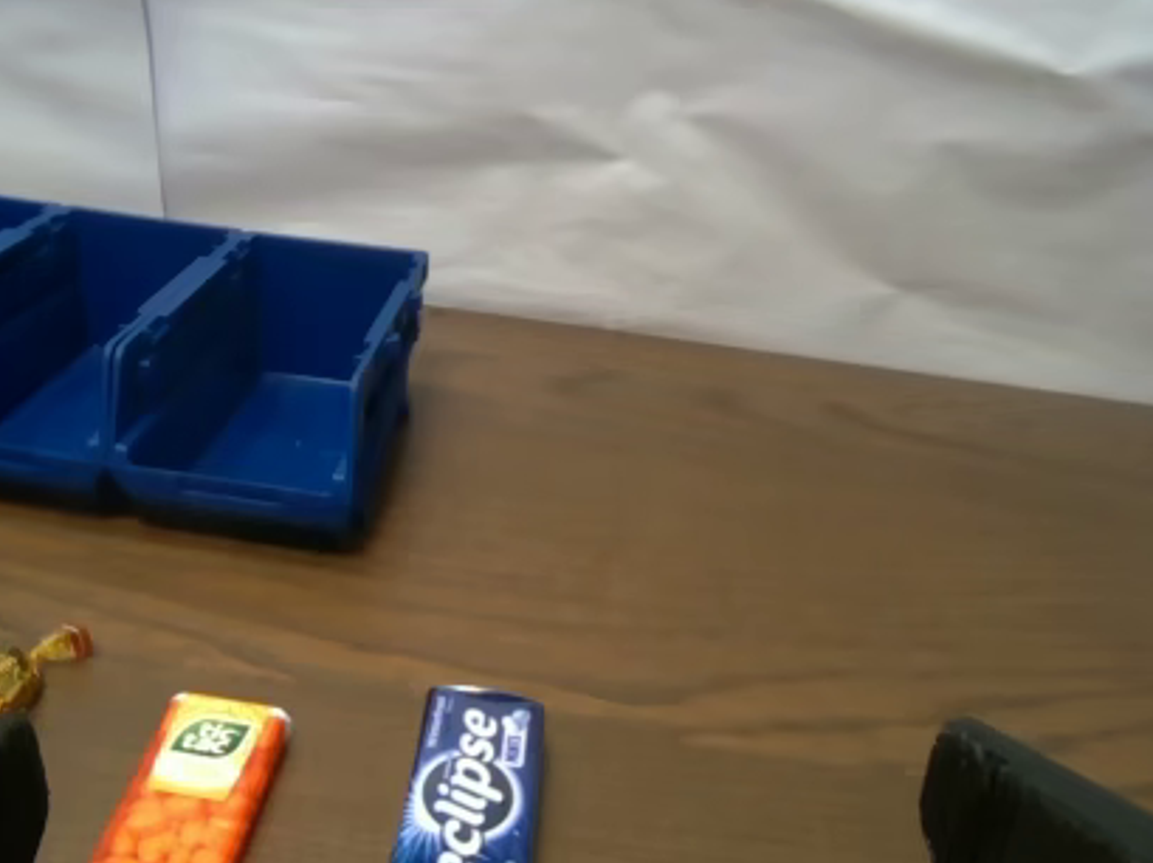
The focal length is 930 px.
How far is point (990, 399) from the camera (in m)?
0.588
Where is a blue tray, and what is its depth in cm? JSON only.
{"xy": [52, 356], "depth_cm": 47.8}
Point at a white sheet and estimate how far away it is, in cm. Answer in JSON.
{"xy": [990, 148], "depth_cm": 53.4}
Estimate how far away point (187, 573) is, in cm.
37.0
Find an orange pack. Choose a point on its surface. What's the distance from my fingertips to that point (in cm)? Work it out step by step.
Where the fingertips would meet: at (496, 718), depth ≈ 9.9 cm
Orange pack: at (181, 822), depth ≈ 25.9 cm
Forward = object depth - fingertip depth = 25.9 - 9.9 = 16.0 cm
Right of the fingertips ≈ -8.8 cm
Down from the fingertips ≈ 7.9 cm
Total distance = sqrt(forward^2 + right^2 + down^2) = sqrt(16.0^2 + (-8.8)^2 + 7.9^2) = 19.9 cm
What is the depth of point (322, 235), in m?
0.608
